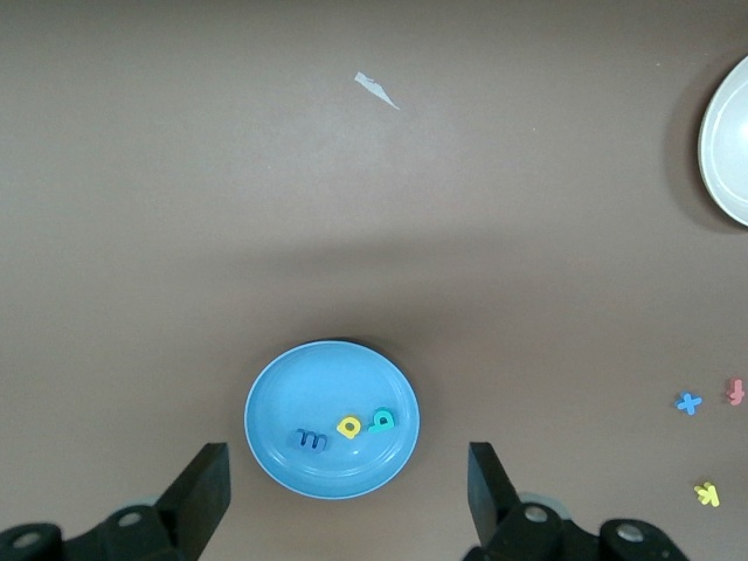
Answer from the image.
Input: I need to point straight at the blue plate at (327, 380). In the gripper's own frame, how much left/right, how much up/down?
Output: left 48 millimetres / down 78 millimetres
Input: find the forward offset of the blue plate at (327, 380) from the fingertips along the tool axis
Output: 353 millimetres
